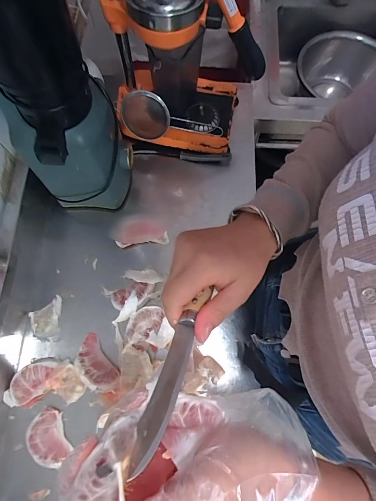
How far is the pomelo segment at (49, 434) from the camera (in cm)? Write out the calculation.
Edges: (49, 407), (49, 468)
Physical size: about 9.8 cm
Size in the image = 468 - 407 = 61 px
Focal length: about 290 px
Distance = focal length * physical size / size in the image = 290 * 9.8 / 61 = 46.6 cm
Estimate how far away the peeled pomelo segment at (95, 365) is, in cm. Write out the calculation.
Edges: (82, 342), (111, 389)
Physical size: about 9.2 cm
Size in the image = sqrt((111 - 82)^2 + (389 - 342)^2) = 55 px
Distance = focal length * physical size / size in the image = 290 * 9.2 / 55 = 48.5 cm
